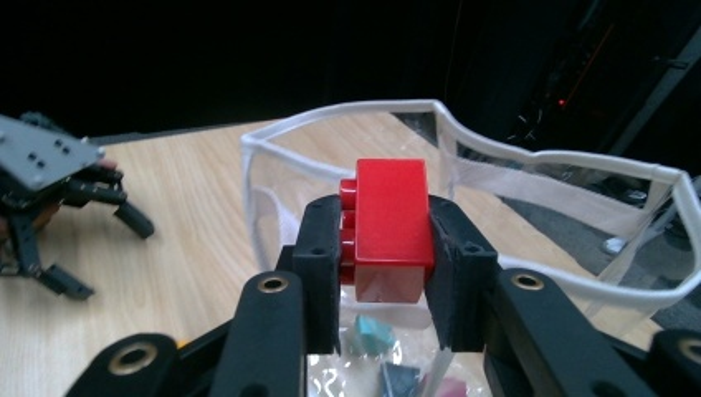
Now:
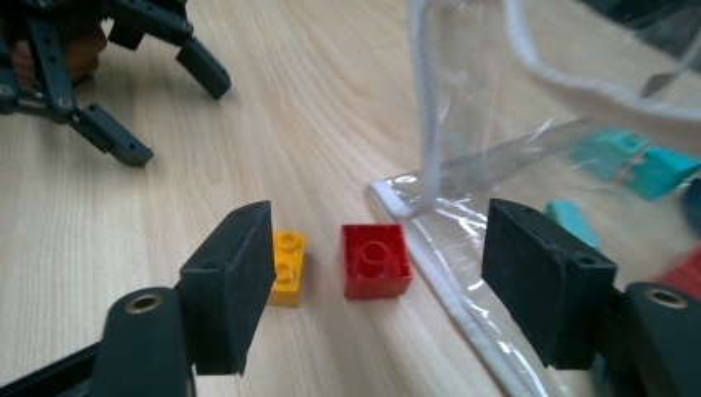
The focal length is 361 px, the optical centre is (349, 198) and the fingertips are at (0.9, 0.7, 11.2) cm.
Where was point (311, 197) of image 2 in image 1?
[209, 312]
